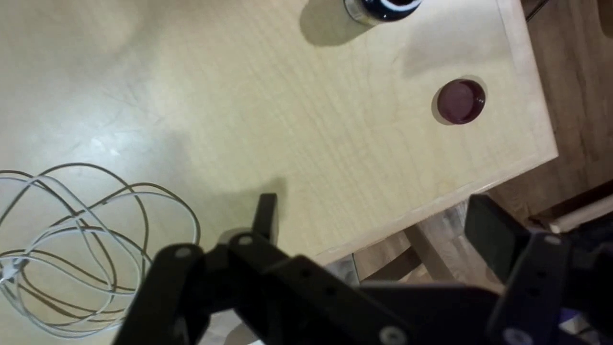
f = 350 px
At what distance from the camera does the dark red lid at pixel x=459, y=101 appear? 32.4 cm or so.
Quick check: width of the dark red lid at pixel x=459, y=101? Looks like 4.4 cm.
